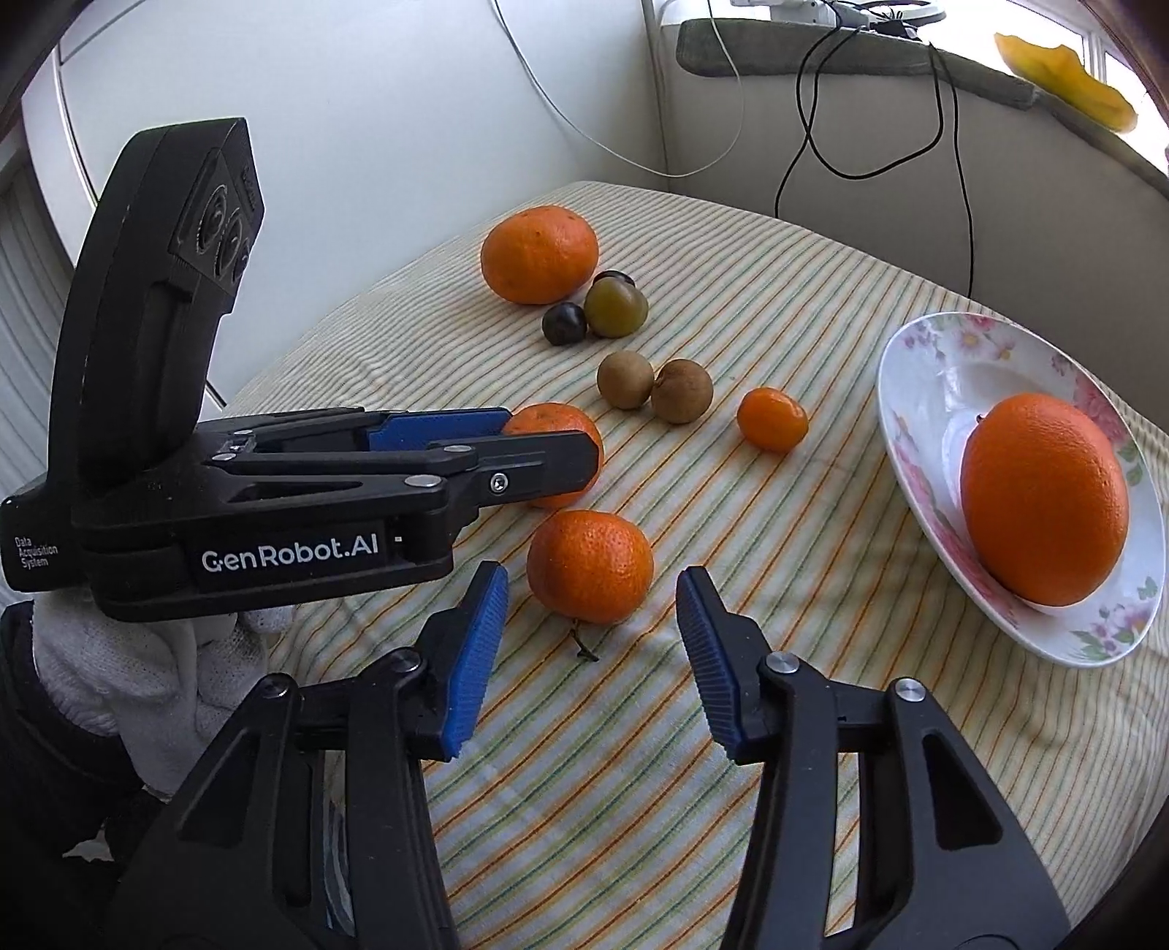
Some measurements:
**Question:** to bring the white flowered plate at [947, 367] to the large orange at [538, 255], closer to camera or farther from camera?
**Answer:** Farther

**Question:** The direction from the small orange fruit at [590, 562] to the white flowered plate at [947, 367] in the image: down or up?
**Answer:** Up

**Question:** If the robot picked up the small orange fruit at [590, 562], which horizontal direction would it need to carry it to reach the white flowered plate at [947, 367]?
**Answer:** Right

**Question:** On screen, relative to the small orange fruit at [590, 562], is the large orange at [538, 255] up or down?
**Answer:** Up

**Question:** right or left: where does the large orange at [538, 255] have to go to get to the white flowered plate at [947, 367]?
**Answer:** Right

